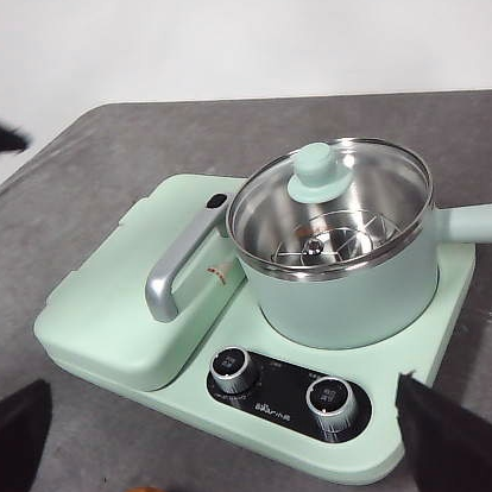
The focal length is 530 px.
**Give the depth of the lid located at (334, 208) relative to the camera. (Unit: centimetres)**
About 40.3cm

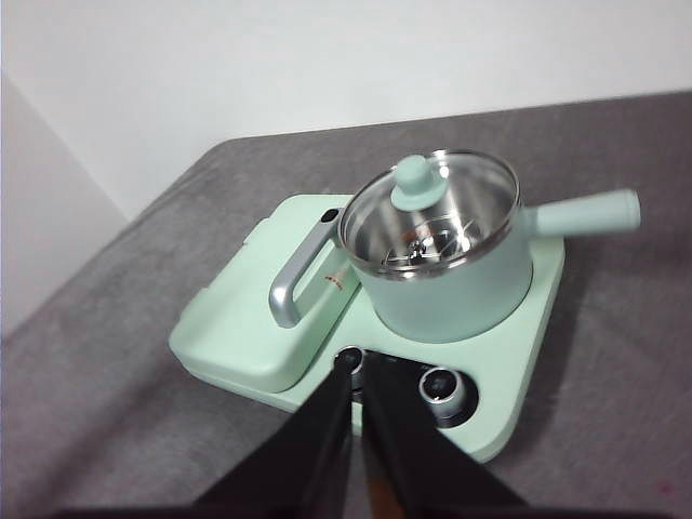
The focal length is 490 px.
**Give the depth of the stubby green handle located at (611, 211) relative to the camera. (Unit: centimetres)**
About 37.6cm

